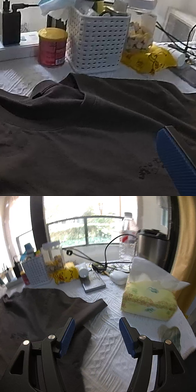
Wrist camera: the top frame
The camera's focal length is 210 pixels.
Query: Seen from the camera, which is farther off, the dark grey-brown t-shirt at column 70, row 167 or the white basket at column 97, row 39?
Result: the white basket
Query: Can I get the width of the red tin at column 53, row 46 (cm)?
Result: approximately 5.0 centimetres
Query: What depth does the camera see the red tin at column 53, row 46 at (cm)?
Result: approximately 38.4 centimetres
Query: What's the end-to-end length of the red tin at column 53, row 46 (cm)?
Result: approximately 7.7 centimetres
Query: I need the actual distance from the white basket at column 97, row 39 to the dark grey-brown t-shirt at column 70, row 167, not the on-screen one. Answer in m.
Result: approximately 0.221 metres
